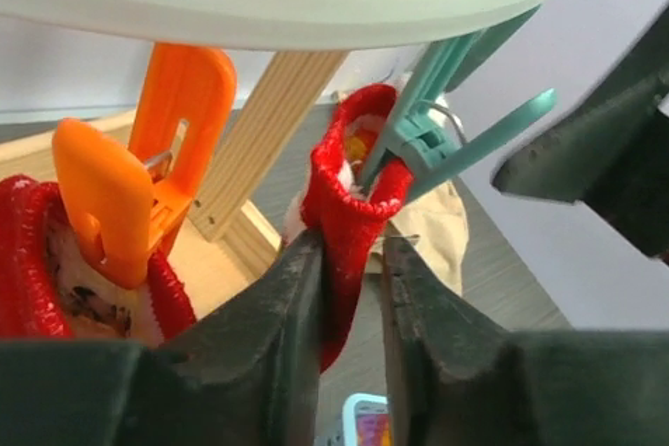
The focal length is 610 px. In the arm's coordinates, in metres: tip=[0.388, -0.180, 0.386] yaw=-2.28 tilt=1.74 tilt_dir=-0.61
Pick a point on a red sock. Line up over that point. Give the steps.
Red sock: at (345, 215)
Going straight down, the gripper lands at: (349, 243)
Gap right in the picture ≈ -0.012 m
Gap up in the picture ≈ -0.014 m (measured in the arm's xy plane; from this camera angle, the point appears above the landing spot)
Picture right, in the arm's axes = (cos(yaw), sin(yaw)) = (cos(-2.28), sin(-2.28)) = (-0.651, -0.759)
Picture up, in the arm's axes = (-sin(yaw), cos(yaw)) = (0.759, -0.651)
Move = gap right · picture right + gap up · picture up = -0.012 · (-0.651, -0.759) + (-0.014) · (0.759, -0.651) = (-0.003, 0.018) m
New position = tip + move = (0.388, -0.180) + (-0.003, 0.018) = (0.385, -0.162) m
Distance to move = √((-0.003)² + 0.018²) = 0.018 m
Already lined up (within 0.02 m)? 0.018 < 0.02, so yes
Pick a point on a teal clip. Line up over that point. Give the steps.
Teal clip: at (411, 139)
Going straight down, the gripper lands at: (349, 243)
Gap right in the picture ≈ -0.004 m
Gap up in the picture ≈ -0.001 m
Picture right, in the arm's axes = (cos(yaw), sin(yaw)) = (cos(-2.28), sin(-2.28)) = (-0.651, -0.759)
Picture up, in the arm's axes = (-sin(yaw), cos(yaw)) = (0.759, -0.651)
Move = gap right · picture right + gap up · picture up = -0.004 · (-0.651, -0.759) + (-0.001) · (0.759, -0.651) = (0.002, 0.004) m
New position = tip + move = (0.388, -0.180) + (0.002, 0.004) = (0.390, -0.176) m
Distance to move = √(0.002² + 0.004²) = 0.004 m
Already lined up (within 0.02 m)? 0.004 < 0.02, so yes
